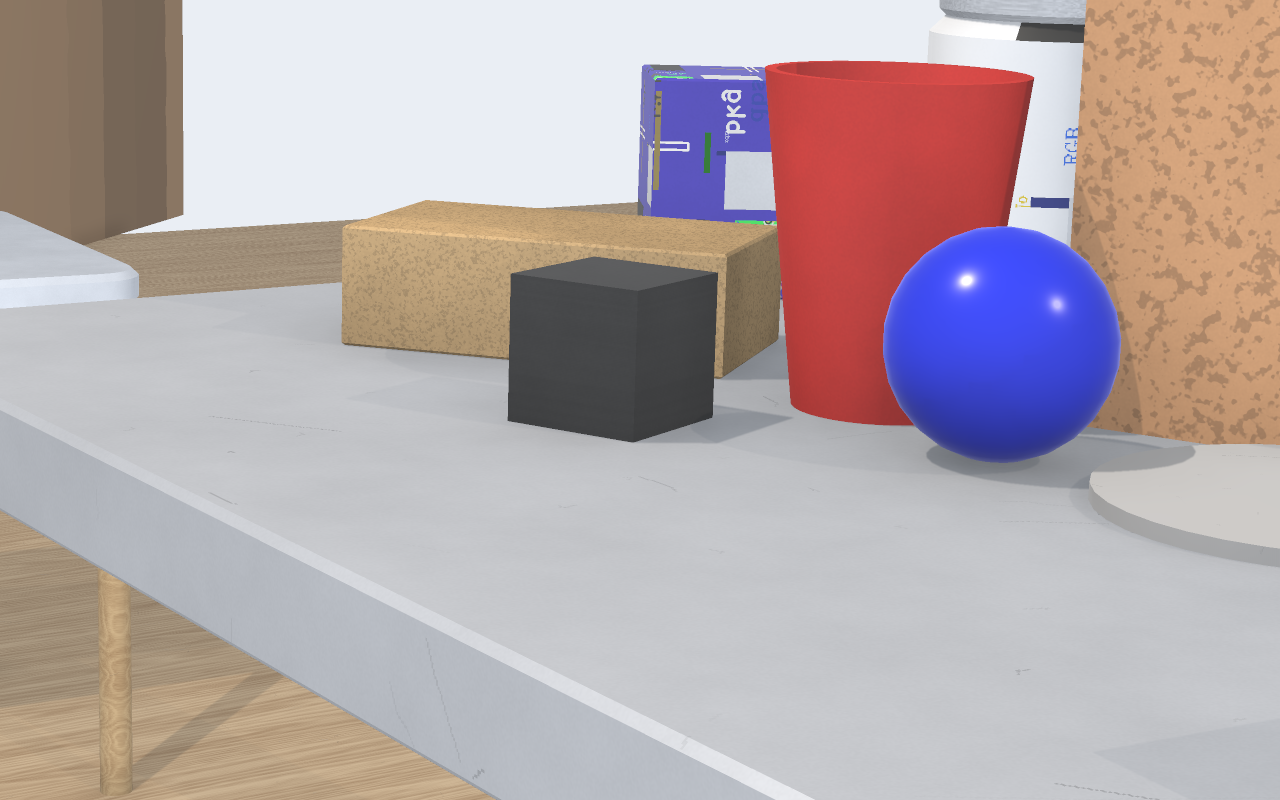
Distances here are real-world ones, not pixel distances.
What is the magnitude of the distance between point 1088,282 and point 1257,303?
0.058m

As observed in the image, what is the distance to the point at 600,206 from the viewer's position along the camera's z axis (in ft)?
19.992

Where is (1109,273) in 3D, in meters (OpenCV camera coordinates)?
(0.119, -0.032, 0.668)

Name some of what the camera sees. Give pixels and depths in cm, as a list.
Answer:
- box (473, 252): 73.8 cm
- ball (1001, 344): 60.4 cm

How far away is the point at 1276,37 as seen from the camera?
2.086 feet

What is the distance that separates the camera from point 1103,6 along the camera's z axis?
65.8 centimetres

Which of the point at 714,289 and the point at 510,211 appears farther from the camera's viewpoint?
the point at 510,211

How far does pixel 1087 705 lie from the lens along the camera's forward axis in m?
0.455

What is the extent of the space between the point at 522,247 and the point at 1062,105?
0.163 meters

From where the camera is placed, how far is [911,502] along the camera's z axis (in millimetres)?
593

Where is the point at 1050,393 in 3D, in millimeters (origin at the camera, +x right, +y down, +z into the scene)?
(95, -2, 607)

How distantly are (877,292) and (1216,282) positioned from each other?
8.4 centimetres

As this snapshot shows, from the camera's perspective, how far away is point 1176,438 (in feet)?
2.185

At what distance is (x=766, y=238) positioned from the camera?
0.757 m

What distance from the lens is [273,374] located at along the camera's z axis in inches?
28.02

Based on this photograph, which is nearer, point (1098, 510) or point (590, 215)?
point (1098, 510)

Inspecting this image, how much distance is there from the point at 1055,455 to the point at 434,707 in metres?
0.209

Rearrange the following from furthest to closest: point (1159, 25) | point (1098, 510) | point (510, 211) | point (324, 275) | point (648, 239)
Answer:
point (324, 275) → point (510, 211) → point (648, 239) → point (1159, 25) → point (1098, 510)
